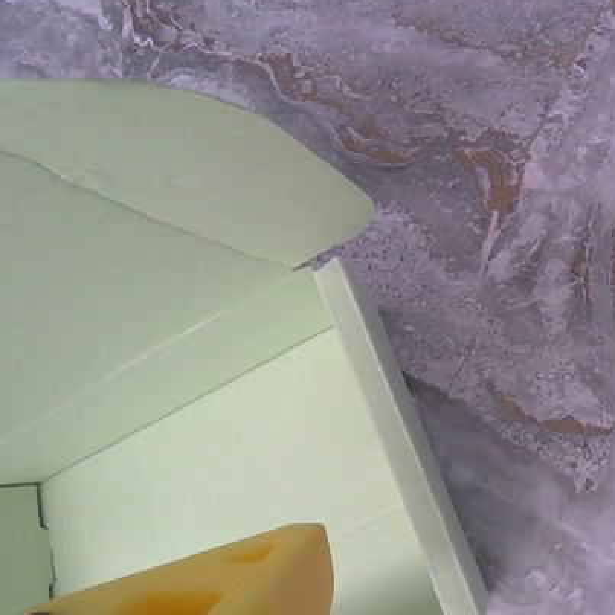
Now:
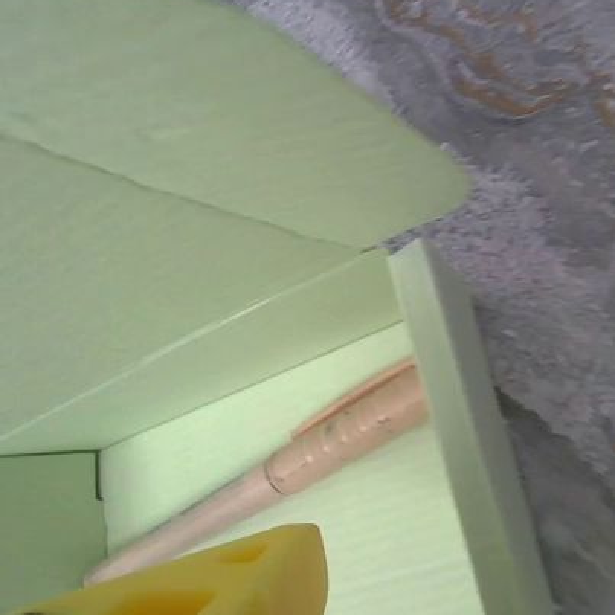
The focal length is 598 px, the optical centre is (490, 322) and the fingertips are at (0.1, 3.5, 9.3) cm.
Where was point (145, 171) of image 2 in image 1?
[163, 207]
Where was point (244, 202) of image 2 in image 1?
[220, 227]
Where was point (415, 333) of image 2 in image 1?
[344, 337]
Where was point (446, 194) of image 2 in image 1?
[356, 217]
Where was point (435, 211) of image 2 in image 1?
[348, 232]
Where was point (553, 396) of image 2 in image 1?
[447, 370]
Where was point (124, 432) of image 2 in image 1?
[68, 461]
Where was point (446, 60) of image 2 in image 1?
[336, 125]
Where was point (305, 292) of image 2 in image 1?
[251, 306]
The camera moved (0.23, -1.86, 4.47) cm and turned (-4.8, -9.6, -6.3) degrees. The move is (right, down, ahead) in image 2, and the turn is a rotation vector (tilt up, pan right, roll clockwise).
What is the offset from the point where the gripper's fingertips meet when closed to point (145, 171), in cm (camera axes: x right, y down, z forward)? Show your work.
Match in image 1: (163, 207)
Lens distortion: small
Without the rotation = (163, 207) rotated by (4.8, 9.6, 6.3) degrees = (294, 136)
Disparity in x = 294 - 145 = 149 px
Pixels from centre = 294 - 490 = -196 px
Depth = (focal length * move right - pixels from centre * move ahead) / disparity = (598 * 0.23 - (-196) * 4.47) / 149 = (137.54 - (-876.12)) / 149 = 1013.66 / 149 = 6.8 cm
Right of the camera = (x - centre x) * depth / focal length = (145 - 490) * 6.8 / 598 = -3.9 cm
Down from the camera = (y - centre y) * depth / focal length = (171 - 322) * 6.8 / 598 = -1.7 cm
From the fingertips = (right, down, depth) - fingertips = (-3.9, -1.7, 6.8) - (0.1, 3.5, 9.3) = (-4.0, -5.2, -2.5) cm
Would the fingertips close on that exact spot? no
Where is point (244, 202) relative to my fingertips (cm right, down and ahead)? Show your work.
Match in image 1: (220, 227)
Lens distortion: small
Without the rotation = (220, 227) rotated by (4.8, 9.6, 6.3) degrees = (343, 159)
Disparity in x = 343 - 244 = 99 px
Pixels from centre = 343 - 490 = -147 px
Depth = (focal length * move right - pixels from centre * move ahead) / disparity = (598 * 0.23 - (-147) * 4.47) / 99 = (137.54 - (-657.09)) / 99 = 794.63 / 99 = 8.0 cm
Right of the camera = (x - centre x) * depth / focal length = (244 - 490) * 8.0 / 598 = -3.3 cm
Down from the camera = (y - centre y) * depth / focal length = (202 - 322) * 8.0 / 598 = -1.6 cm
From the fingertips = (right, down, depth) - fingertips = (-3.3, -1.6, 8.0) - (0.1, 3.5, 9.3) = (-3.4, -5.1, -1.3) cm
Would the fingertips close on that exact spot? no
